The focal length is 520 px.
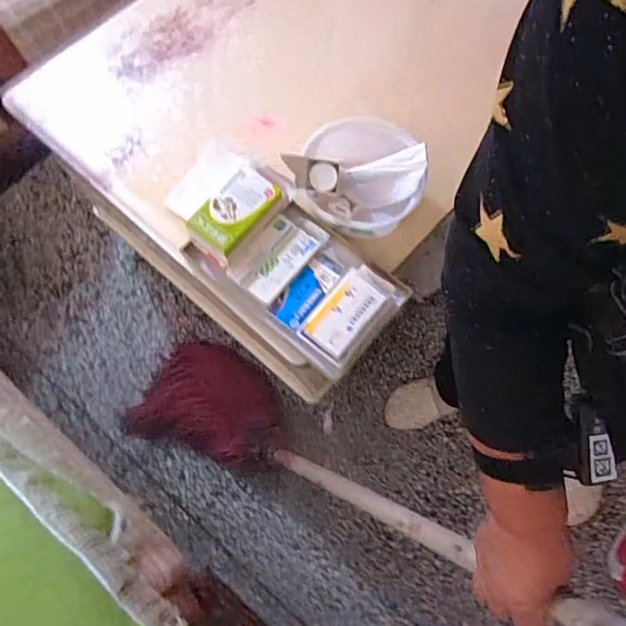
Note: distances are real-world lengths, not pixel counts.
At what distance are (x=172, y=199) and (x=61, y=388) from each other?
639 mm

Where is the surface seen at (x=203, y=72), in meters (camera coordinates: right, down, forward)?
(-0.195, -0.433, 0.944)

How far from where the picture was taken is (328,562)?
3.550ft

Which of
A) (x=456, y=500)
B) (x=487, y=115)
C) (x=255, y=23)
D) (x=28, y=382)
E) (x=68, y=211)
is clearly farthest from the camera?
(x=68, y=211)

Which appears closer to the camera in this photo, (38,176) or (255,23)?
(255,23)

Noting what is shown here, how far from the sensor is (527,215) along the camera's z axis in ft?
0.879

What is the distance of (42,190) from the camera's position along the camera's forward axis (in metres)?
1.408

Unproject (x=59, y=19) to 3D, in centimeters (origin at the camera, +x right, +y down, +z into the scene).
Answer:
(-59.1, -68.6, 124.3)

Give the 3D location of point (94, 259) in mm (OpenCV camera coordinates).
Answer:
(-547, -136, 1336)

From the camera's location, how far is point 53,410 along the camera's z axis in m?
1.205

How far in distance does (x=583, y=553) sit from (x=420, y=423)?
434 mm

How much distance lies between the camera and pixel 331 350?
686 millimetres

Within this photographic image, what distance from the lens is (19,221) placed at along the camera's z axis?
1.385 m

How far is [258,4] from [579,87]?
0.954m

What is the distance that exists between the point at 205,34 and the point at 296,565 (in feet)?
3.470

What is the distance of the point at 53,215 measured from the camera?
138.7 centimetres

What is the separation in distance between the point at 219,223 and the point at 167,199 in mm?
153

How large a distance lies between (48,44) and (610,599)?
174.6cm

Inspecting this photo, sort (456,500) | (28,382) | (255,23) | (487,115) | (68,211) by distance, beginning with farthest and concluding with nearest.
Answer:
(68,211) > (28,382) > (456,500) > (255,23) > (487,115)

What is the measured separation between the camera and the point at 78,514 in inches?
28.50

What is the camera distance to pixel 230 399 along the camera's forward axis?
3.773 ft

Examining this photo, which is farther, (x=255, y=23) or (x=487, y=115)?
(x=255, y=23)
